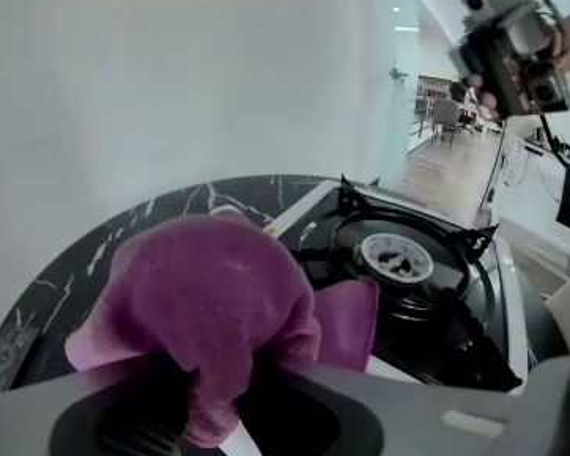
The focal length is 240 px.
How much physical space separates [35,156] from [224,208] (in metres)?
0.528

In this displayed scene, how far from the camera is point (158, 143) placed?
0.632m

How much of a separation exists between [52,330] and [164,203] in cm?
33.3

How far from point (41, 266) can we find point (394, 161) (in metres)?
2.563

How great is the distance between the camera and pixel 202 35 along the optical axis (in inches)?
23.02

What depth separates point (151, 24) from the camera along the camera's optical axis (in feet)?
1.524

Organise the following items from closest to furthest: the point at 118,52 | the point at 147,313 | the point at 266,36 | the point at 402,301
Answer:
the point at 147,313 → the point at 402,301 → the point at 118,52 → the point at 266,36

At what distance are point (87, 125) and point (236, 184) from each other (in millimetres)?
441

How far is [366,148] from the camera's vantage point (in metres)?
1.670

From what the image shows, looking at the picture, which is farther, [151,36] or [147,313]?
[151,36]

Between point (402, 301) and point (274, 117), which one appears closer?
point (402, 301)

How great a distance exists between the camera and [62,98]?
0.378m

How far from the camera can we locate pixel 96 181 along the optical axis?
53.1 cm

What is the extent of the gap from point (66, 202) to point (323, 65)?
1206 mm

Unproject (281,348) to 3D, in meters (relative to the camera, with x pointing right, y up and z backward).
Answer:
(0.000, -0.048, -0.090)

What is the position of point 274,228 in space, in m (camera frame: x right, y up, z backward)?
(-0.010, -0.001, -0.250)

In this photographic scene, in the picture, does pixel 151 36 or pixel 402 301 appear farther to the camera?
pixel 151 36

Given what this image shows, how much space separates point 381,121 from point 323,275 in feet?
6.098

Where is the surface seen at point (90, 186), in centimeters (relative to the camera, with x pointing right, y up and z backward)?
(-54.2, 12.8, -52.1)

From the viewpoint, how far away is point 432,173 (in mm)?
3148

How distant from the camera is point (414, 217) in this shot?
27.9 centimetres

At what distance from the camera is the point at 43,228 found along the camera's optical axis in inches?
17.65

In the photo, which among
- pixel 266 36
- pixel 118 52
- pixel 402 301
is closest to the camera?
pixel 402 301
